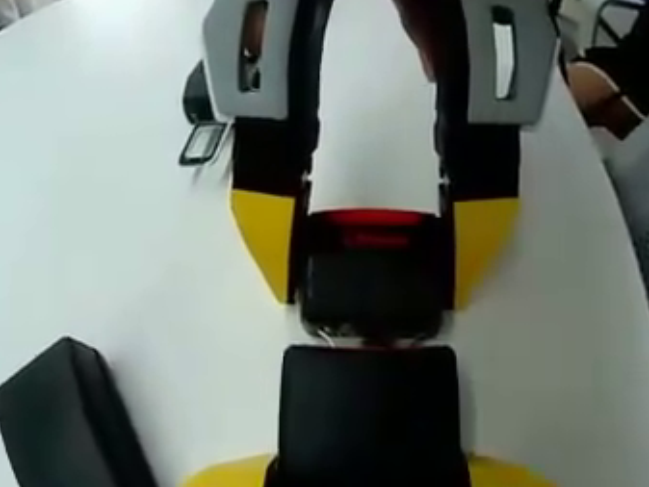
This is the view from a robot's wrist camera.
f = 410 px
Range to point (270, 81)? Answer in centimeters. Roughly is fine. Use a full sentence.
The scene depth at point (270, 81) is 11 cm.
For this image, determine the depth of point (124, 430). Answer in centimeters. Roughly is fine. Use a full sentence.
As far as I can tell, point (124, 430) is 13 cm from the camera.
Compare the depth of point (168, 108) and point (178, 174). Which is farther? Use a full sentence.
Of point (168, 108) and point (178, 174), the more remote from the camera is point (168, 108).
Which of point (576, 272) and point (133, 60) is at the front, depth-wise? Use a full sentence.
Between point (133, 60) and point (576, 272), the nearer to the camera turns out to be point (576, 272).
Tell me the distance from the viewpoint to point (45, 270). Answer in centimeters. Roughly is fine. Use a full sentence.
The scene depth at point (45, 270) is 18 cm.
